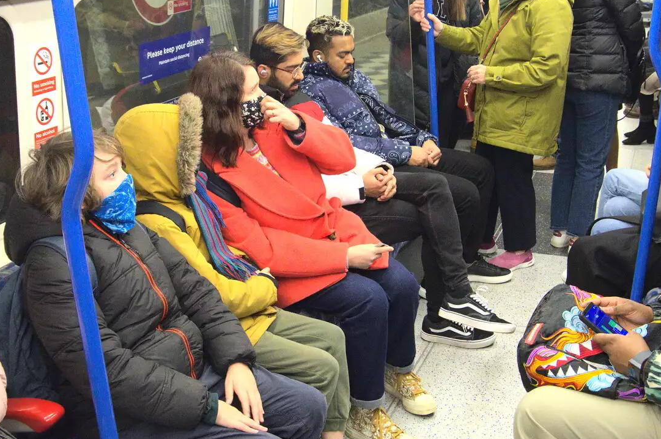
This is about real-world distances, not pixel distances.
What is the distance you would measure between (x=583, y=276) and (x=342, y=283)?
112 cm

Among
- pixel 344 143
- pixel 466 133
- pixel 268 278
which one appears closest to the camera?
pixel 268 278

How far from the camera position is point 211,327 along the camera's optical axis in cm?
247

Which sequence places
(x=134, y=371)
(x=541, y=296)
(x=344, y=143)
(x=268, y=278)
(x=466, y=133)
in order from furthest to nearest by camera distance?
(x=466, y=133), (x=541, y=296), (x=344, y=143), (x=268, y=278), (x=134, y=371)

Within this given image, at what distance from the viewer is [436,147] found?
421 cm

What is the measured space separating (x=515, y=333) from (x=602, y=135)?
139 cm

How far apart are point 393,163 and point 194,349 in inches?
73.4

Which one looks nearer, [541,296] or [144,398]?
[144,398]

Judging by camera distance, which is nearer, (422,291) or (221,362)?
(221,362)

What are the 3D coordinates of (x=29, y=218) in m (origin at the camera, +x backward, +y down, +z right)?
(-2.10, 0.00, -0.84)

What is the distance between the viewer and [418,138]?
13.9 ft

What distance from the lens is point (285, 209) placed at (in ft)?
9.97

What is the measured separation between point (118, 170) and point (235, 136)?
2.40ft

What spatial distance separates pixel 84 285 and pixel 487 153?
3276 millimetres

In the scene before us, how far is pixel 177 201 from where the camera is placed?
2727 millimetres

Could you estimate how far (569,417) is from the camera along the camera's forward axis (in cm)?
215

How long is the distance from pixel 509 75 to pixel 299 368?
7.39 feet

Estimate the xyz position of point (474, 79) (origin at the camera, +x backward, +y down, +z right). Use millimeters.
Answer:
(-4196, -769, 790)

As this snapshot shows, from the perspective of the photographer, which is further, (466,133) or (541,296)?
(466,133)

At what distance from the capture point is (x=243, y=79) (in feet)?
9.46

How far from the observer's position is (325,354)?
8.82ft

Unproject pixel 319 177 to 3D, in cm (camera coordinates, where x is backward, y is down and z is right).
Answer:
(-326, -18, -5)

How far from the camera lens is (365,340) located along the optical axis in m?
2.97
